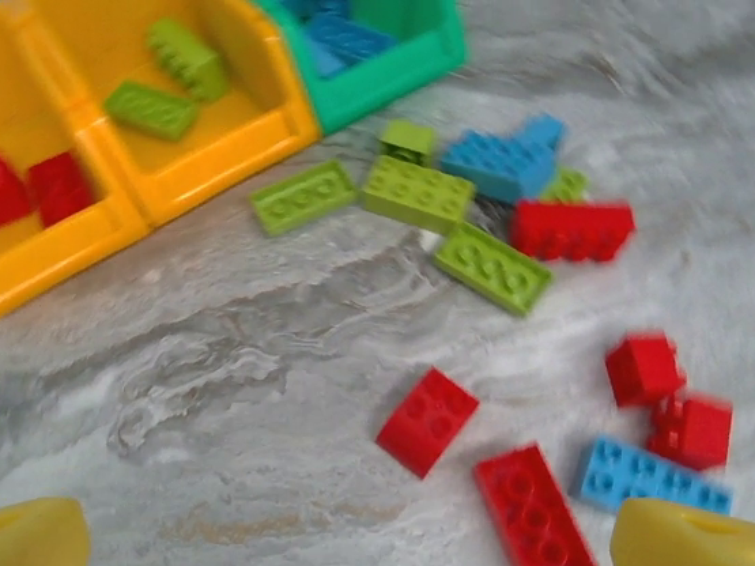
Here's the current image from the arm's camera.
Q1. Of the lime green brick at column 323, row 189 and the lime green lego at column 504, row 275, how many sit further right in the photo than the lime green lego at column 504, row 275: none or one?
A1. none

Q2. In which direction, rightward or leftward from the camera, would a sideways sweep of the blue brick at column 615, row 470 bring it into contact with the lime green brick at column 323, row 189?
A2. leftward

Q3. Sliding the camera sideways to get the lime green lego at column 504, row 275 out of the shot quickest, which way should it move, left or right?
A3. left

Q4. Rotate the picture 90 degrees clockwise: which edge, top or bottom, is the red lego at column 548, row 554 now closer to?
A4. bottom

